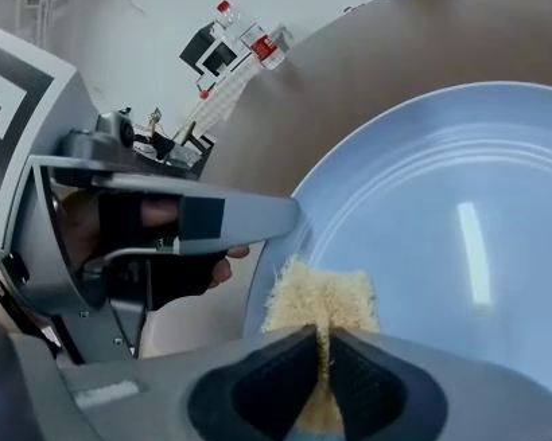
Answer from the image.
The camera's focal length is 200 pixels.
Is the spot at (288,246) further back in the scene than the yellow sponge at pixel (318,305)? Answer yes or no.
yes
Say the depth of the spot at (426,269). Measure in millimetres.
89 mm
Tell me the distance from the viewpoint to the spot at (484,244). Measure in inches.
2.8 in
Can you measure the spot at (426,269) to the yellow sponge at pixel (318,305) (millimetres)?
65 mm
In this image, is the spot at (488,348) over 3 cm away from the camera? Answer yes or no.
yes
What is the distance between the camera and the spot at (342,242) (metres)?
0.129 m
